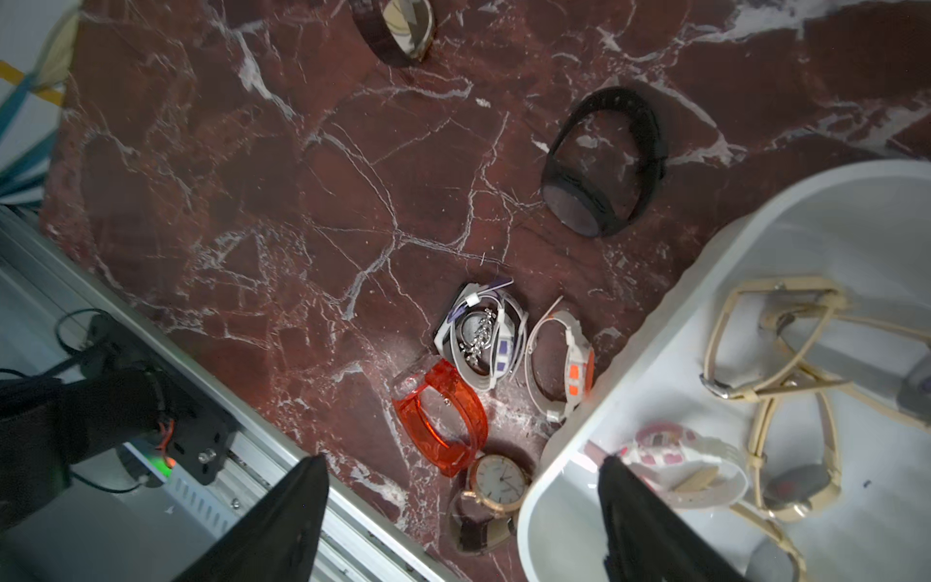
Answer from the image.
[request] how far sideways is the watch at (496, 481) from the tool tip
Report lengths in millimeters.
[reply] Right: 25 millimetres
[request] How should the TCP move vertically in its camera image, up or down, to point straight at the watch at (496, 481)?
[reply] Down
